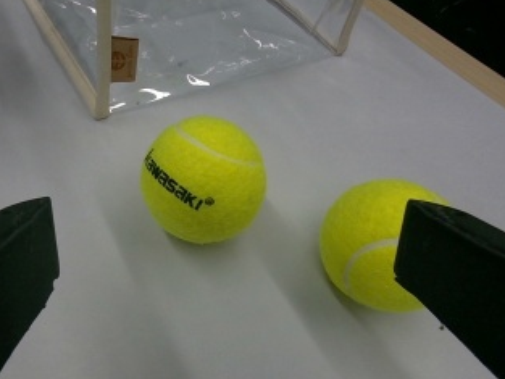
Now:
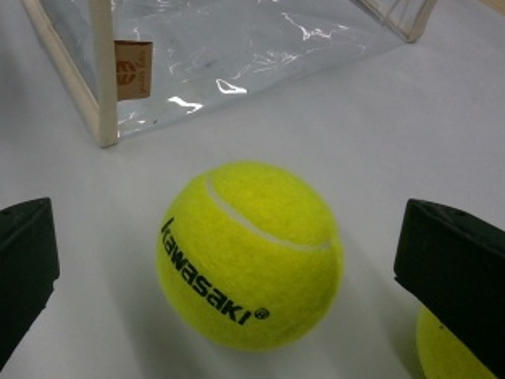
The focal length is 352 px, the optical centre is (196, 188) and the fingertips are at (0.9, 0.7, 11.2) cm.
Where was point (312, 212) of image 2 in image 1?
[243, 142]
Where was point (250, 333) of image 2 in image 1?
[202, 216]
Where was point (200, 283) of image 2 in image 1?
[171, 183]
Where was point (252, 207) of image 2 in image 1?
[204, 135]
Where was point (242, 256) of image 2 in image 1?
[197, 163]
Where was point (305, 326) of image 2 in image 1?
[239, 214]
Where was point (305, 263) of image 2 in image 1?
[237, 170]
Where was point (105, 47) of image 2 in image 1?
[105, 38]
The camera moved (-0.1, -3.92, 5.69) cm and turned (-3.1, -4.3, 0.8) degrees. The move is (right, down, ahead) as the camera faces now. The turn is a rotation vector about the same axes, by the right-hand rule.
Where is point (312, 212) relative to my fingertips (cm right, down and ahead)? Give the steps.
Match in image 1: (243, 142)
Lens distortion: small
Corrected for the turn = (243, 142) rotated by (3.1, 4.3, -0.8) degrees = (270, 121)
Parallax in y = 121 - 212 = -91 px
Pixels from centre = 121 - 188 = -67 px
Depth = (focal length * move down - pixels from centre * move ahead) / parallax = (352 * (-3.92) - (-67) * 5.69) / (-91) = (-1379.84 - (-381.23)) / (-91) = -998.61 / (-91) = 11.0 cm
Right of the camera = (x - centre x) * depth / focal length = (312 - 196) * 11.0 / 352 = 3.6 cm
Down from the camera = (y - centre y) * depth / focal length = (212 - 188) * 11.0 / 352 = 0.8 cm
Offset = (right, down, depth) - fingertips = (3.6, 0.8, 11.0) - (0.9, 0.7, 11.2) = (2.7, 0.1, -0.2) cm
Between the fingers? maybe
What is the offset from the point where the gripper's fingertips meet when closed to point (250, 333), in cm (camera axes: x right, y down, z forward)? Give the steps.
Match in image 1: (202, 216)
Lens distortion: small
Corrected for the turn = (202, 216) rotated by (3.1, 4.3, -0.8) degrees = (229, 197)
Parallax in y = 197 - 333 = -136 px
Pixels from centre = 197 - 188 = 9 px
Depth = (focal length * move down - pixels from centre * move ahead) / parallax = (352 * (-3.92) - 9 * 5.69) / (-136) = (-1379.84 - 51.21) / (-136) = -1431.05 / (-136) = 10.5 cm
Right of the camera = (x - centre x) * depth / focal length = (250 - 196) * 10.5 / 352 = 1.6 cm
Down from the camera = (y - centre y) * depth / focal length = (333 - 188) * 10.5 / 352 = 4.3 cm
Offset = (right, down, depth) - fingertips = (1.6, 4.3, 10.5) - (0.9, 0.7, 11.2) = (0.7, 3.6, -0.7) cm
Between the fingers? no
